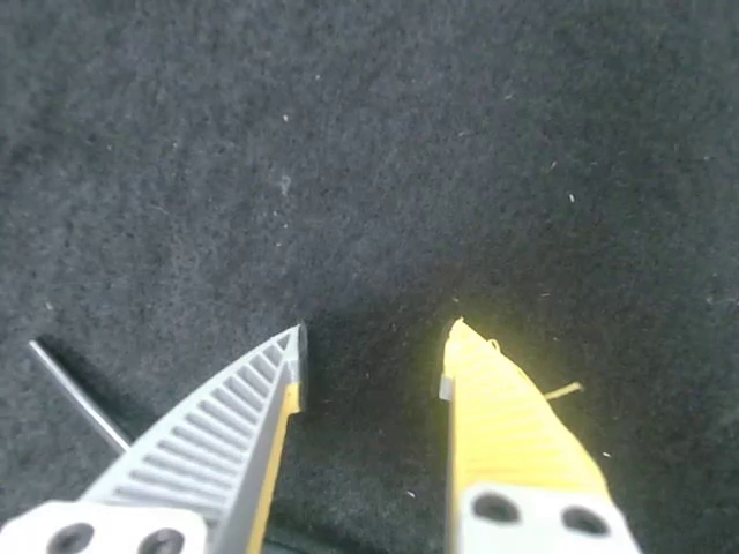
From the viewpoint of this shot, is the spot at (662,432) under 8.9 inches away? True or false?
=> true
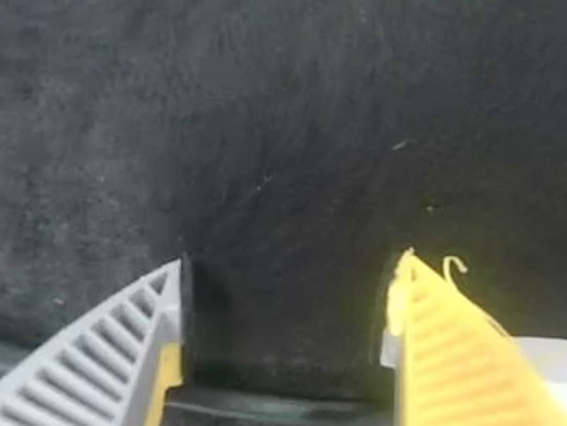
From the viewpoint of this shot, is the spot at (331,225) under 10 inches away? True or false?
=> true
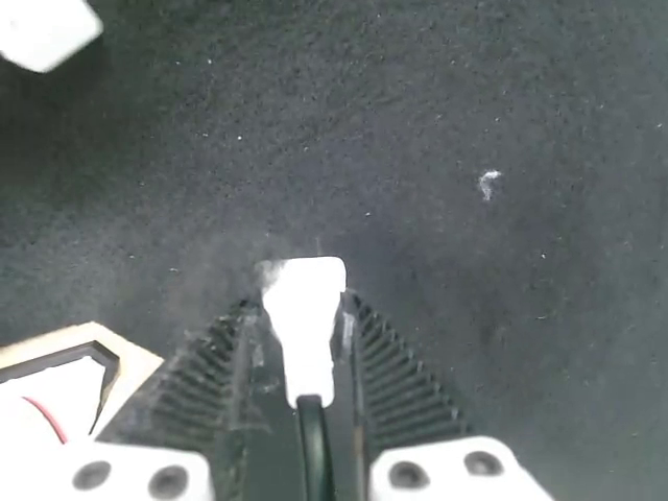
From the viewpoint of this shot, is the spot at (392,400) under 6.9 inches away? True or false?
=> true
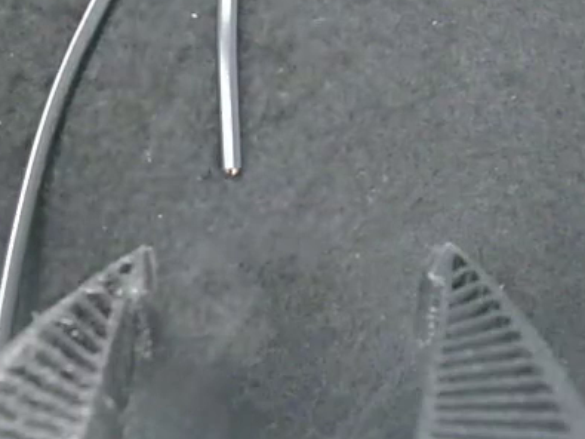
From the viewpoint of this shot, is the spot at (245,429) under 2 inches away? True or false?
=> false
